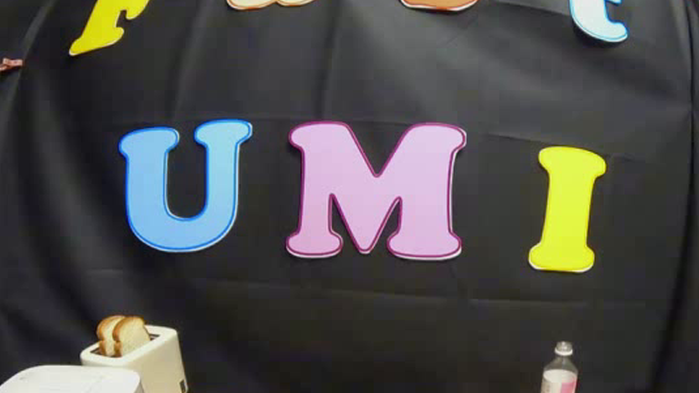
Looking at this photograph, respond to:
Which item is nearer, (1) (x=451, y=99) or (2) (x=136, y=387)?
(2) (x=136, y=387)

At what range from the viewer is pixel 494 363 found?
79.7 cm

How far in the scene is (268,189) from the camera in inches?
33.47

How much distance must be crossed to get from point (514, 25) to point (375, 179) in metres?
0.533

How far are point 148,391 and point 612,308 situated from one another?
1.009m

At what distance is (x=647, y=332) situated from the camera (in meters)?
0.784

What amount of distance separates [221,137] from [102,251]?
0.380 meters

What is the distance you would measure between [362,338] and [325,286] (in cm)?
14.5

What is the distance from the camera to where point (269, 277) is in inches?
32.97

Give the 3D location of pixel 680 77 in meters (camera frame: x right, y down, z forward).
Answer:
(0.856, -0.437, 0.849)

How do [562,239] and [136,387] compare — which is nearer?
[136,387]

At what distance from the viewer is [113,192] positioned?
825 millimetres

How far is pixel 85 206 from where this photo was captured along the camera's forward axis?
2.648 ft

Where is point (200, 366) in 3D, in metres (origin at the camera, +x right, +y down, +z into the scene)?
(-0.352, 0.403, 0.826)

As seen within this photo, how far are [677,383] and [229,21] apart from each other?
4.835 ft

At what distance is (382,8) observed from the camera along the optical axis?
868 mm

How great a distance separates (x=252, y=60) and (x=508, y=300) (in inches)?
31.98

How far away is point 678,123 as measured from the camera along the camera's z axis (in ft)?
2.733

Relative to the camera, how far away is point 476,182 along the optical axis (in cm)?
83.0

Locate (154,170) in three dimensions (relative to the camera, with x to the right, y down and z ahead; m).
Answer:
(-0.423, -0.082, 0.841)
